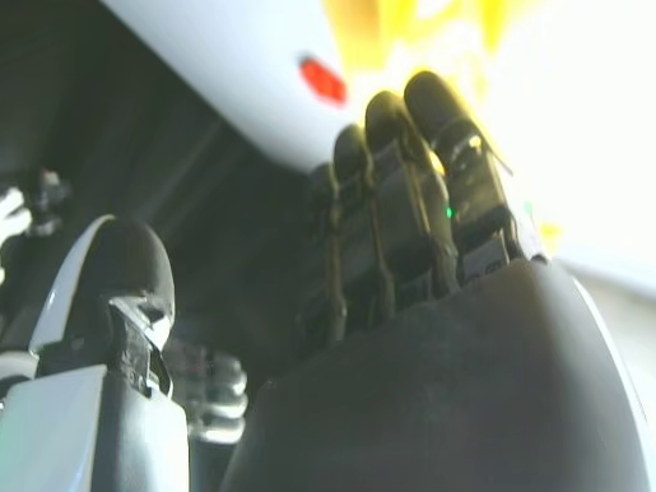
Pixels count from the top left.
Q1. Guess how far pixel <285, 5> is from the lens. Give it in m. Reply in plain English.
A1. The camera is separated from pixel <285, 5> by 0.295 meters.

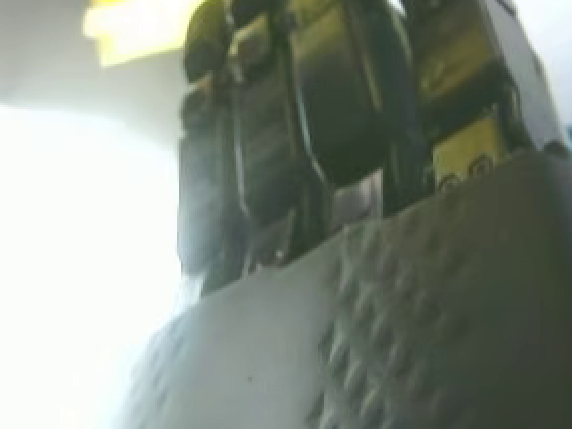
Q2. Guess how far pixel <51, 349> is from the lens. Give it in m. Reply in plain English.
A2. The camera is separated from pixel <51, 349> by 0.382 meters.

